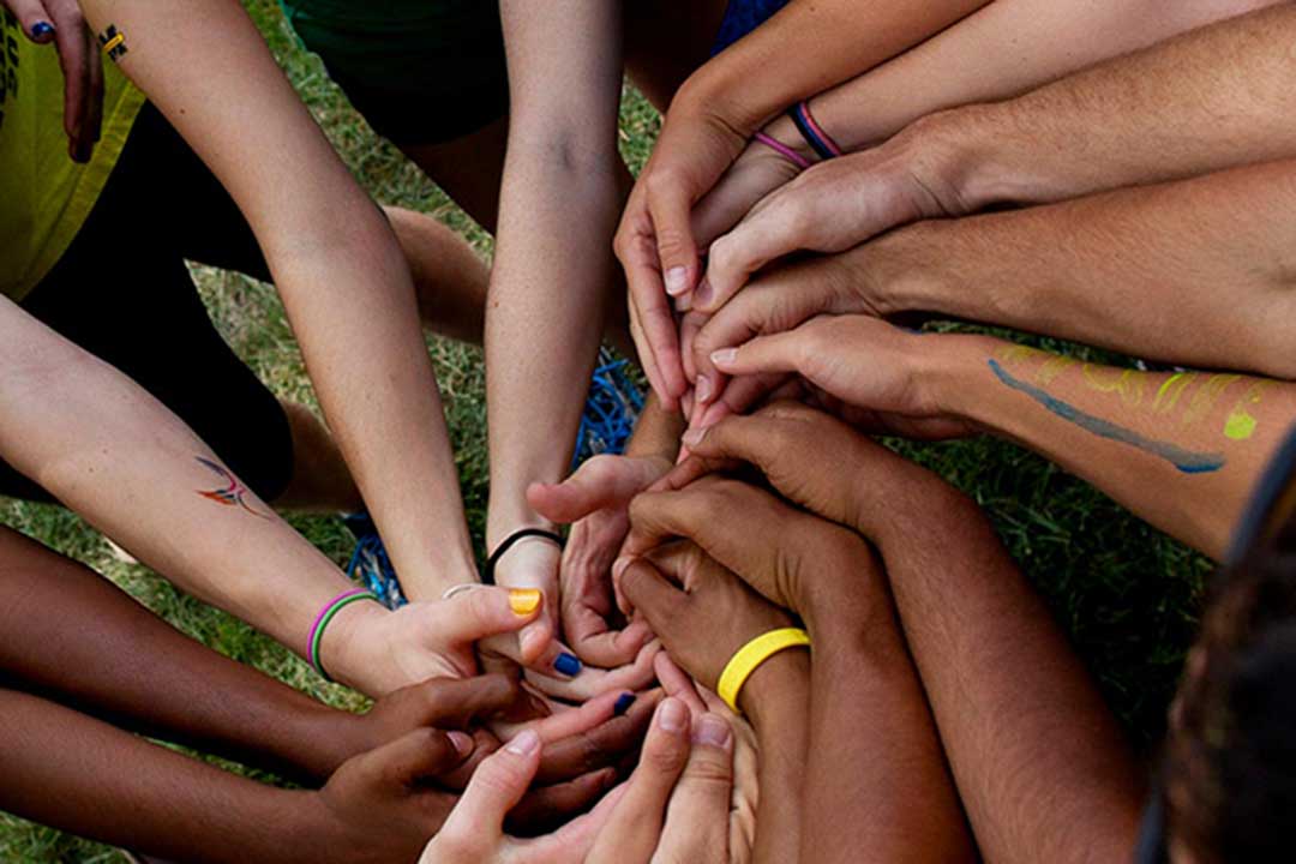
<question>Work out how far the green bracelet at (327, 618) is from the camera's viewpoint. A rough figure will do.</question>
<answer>1.2 m</answer>
